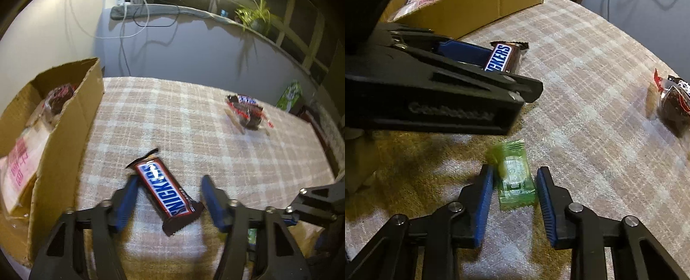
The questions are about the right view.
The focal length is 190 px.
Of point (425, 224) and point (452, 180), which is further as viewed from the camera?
point (452, 180)

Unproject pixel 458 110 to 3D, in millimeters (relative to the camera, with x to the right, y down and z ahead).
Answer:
(-24, -12, 73)

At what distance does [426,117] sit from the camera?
66mm

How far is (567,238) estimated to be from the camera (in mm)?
65

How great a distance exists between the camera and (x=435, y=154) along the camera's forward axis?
0.13 metres

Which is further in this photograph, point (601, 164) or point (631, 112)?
point (631, 112)

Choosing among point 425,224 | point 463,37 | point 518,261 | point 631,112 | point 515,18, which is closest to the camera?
point 425,224

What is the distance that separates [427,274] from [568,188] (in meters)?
0.10

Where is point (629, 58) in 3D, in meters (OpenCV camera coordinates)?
(0.140, -0.098, 0.189)

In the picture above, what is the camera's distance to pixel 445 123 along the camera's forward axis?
73 millimetres

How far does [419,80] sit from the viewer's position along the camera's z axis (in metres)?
0.06

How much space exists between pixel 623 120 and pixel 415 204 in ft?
0.60

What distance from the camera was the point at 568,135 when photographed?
0.14 m

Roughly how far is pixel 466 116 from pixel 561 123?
91 millimetres

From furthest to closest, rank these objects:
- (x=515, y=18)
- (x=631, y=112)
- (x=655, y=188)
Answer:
(x=515, y=18) → (x=631, y=112) → (x=655, y=188)

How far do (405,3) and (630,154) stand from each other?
0.38 meters

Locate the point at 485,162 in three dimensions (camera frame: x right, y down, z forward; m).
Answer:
(-0.023, 0.016, 0.133)

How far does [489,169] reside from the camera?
0.11 meters

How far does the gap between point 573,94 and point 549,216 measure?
11.6 cm

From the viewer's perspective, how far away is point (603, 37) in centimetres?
20.4

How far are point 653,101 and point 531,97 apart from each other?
0.13 m

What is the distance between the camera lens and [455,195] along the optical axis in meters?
0.12

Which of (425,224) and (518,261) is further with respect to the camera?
(518,261)
